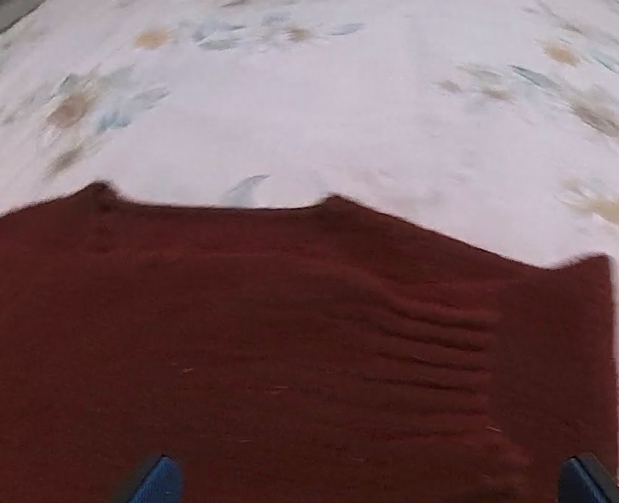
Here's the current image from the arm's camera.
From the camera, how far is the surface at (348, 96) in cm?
40.6
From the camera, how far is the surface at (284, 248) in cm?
26.4
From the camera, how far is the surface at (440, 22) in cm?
57.1
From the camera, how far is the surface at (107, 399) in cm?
20.5
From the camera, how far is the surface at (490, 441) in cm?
17.7
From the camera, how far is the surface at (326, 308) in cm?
23.1
